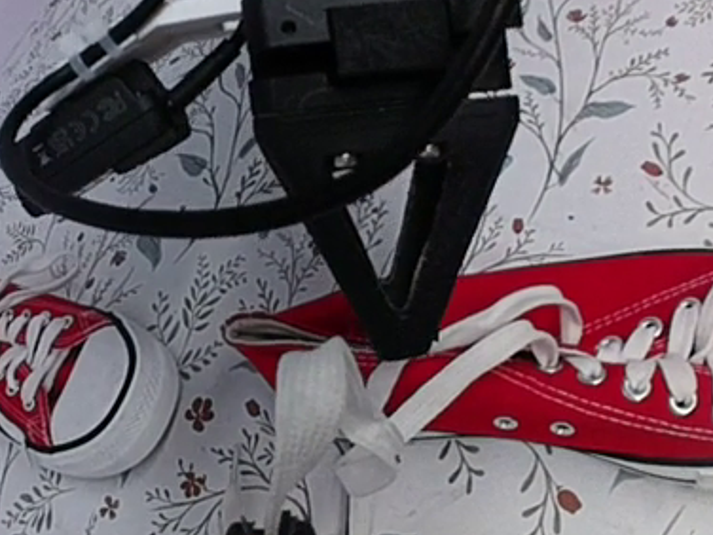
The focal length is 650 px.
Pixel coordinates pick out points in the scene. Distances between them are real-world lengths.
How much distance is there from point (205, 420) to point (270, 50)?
0.21m

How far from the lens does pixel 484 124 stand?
154mm

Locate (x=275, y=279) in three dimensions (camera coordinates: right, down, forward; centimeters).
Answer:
(-4.1, 0.6, 32.8)

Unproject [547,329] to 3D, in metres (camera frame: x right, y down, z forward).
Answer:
(0.065, 0.021, 0.214)

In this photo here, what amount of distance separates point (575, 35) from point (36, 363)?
13.46 inches

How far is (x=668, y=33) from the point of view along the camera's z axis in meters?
0.31

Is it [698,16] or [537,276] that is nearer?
[537,276]

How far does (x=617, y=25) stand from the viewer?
33.0 centimetres

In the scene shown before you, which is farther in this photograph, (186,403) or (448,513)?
(186,403)

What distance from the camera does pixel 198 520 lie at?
10.80 inches

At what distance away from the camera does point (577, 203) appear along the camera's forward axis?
0.943 feet

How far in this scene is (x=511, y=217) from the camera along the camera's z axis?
0.30 metres

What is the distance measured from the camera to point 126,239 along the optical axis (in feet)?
1.26

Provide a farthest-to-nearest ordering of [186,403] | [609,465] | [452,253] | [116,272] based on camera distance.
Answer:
[116,272], [186,403], [609,465], [452,253]

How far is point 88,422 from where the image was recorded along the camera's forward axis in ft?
0.88

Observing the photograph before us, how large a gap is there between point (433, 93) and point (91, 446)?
0.22 meters

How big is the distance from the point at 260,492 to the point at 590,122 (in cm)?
23.5

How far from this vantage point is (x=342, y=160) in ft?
0.51

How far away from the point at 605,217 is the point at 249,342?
0.545ft

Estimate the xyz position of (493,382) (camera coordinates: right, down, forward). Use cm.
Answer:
(4.5, 3.7, 20.5)

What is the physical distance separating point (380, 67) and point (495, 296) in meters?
0.13

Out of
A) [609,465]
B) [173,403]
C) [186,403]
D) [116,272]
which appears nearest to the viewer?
[609,465]

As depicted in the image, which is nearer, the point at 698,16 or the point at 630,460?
the point at 630,460
